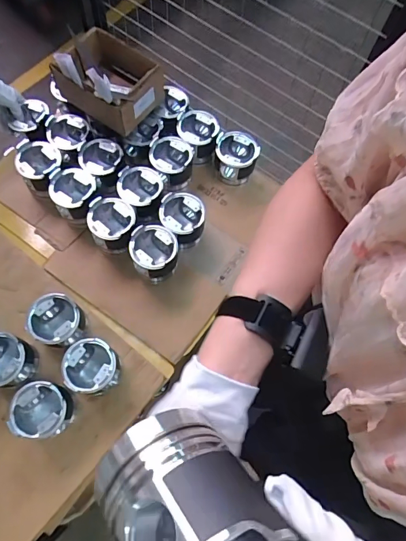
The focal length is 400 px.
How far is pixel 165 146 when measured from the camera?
0.931m

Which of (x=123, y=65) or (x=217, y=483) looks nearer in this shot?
(x=217, y=483)

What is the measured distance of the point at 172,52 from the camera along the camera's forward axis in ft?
2.952

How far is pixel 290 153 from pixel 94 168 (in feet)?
1.463

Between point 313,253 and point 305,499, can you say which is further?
point 313,253

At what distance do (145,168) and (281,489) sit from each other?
0.765 meters

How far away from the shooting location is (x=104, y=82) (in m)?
0.761

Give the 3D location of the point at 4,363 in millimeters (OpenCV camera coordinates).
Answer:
(-388, 181, 785)

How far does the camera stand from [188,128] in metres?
0.986

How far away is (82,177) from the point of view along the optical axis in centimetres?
89.4

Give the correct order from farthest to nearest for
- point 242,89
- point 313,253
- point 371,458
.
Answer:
point 242,89 > point 313,253 > point 371,458

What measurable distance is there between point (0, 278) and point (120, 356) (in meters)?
0.323

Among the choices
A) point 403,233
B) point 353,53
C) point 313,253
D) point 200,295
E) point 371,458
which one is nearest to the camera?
point 403,233

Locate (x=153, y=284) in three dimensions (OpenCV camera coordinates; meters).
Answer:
(-0.111, 0.030, 0.905)

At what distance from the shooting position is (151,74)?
88.3cm

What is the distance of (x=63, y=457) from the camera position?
0.811m

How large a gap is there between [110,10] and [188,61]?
0.286m

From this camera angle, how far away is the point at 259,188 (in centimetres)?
103.2

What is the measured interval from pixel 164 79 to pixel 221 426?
0.867m

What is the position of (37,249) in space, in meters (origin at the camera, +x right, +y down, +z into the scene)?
(-0.382, -0.049, 0.928)

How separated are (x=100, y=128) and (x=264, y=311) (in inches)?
30.88

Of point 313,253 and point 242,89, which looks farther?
point 242,89

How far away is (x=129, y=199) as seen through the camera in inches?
34.82
